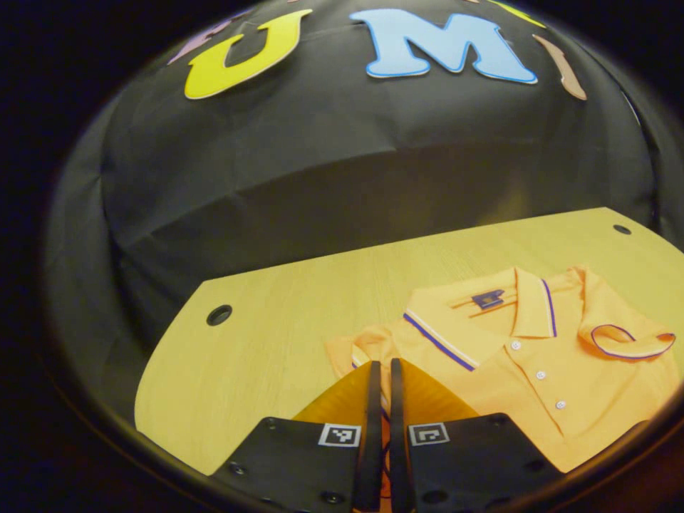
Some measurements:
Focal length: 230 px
Q1. how much further is the point at column 333, row 246 than the point at column 454, row 241 from the cam
A1. Roughly 0.088 meters

Q2. how much further is the point at column 258, row 208 than the point at column 410, row 422 from the cam
A2. Roughly 0.351 meters

Q3. Give the 3D distance separating the point at column 237, row 243 and the point at column 410, row 422.
A3. Roughly 0.480 meters

Q4. Work out how far the point at column 221, row 283 is from the camera's viewpoint.
A4. Roughly 0.441 meters

Q5. How far is the point at column 454, row 241 from the point at column 258, row 244?
A5. Roughly 0.379 meters

Q6. What is the Euclidean distance between the point at column 221, row 283 and the point at column 258, row 208?
A6. Roughly 0.194 meters

Q7. What's the z-distance of the point at column 258, row 244 from the camera?
A7. Roughly 0.454 meters

Q8. How much distance separates the camera from the point at column 237, row 243?
A8. Roughly 0.459 meters

